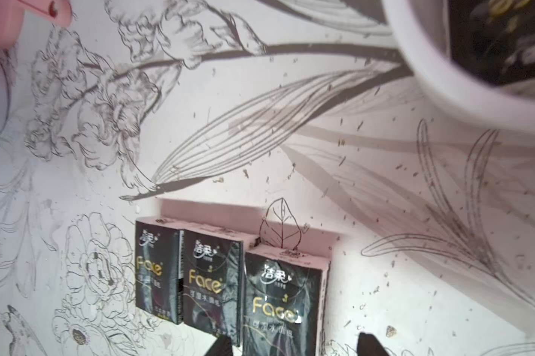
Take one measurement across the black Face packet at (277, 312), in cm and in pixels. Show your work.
Real size: about 4.6 cm
Endpoints: (243, 309), (322, 317)
Size in the image = sqrt((322 - 243)^2 + (317 - 309)^2) = 79 px
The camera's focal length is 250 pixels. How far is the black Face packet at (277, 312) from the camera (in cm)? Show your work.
Distance from the camera = focal length * real size / size in the image = 250 * 4.6 / 79 = 14.6 cm
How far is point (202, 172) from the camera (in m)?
0.18
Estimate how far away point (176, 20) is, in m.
0.18
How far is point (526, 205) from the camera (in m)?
0.11
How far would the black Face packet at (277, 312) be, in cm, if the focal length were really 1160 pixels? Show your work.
Distance from the camera = focal length * real size / size in the image = 1160 * 4.6 / 79 = 67.5 cm
